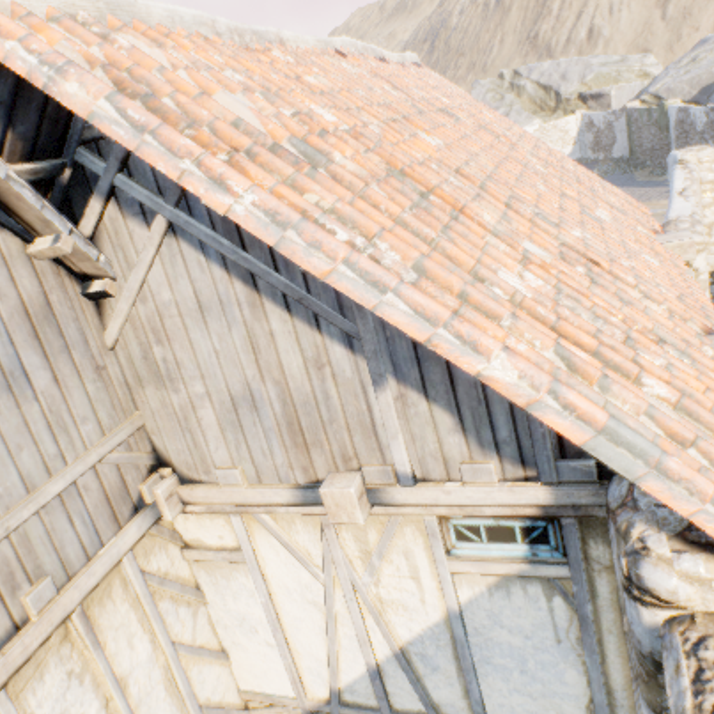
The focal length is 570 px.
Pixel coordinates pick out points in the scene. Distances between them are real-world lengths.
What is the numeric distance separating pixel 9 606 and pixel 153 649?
139cm

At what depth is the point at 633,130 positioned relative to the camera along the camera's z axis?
29.7 m

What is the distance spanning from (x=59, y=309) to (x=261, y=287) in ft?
4.11

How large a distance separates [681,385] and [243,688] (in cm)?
421

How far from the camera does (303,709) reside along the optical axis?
15.6ft

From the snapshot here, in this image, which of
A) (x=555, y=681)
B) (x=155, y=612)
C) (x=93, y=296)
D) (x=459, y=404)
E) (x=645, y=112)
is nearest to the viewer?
(x=459, y=404)

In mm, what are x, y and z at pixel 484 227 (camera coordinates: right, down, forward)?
(740, -760, 3210)

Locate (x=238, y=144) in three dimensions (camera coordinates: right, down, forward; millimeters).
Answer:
(-505, -912, 2336)

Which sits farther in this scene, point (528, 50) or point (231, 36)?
point (528, 50)

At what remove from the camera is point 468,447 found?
10.3 feet

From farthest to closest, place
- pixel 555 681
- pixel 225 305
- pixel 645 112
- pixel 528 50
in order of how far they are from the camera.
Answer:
pixel 528 50
pixel 645 112
pixel 555 681
pixel 225 305

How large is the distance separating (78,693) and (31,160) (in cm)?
309

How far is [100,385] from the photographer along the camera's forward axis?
361cm

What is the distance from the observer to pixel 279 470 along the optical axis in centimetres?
369

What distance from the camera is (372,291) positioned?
2010mm

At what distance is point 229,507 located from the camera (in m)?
4.06

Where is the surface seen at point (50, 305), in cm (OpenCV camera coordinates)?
(-178, -32, 331)

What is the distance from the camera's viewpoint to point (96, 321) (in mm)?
3609

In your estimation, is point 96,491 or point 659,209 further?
point 659,209

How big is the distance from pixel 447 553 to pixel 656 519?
148 centimetres

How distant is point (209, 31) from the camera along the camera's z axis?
3472mm

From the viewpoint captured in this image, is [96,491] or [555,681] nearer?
[96,491]

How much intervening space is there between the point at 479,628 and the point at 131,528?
2.30 m
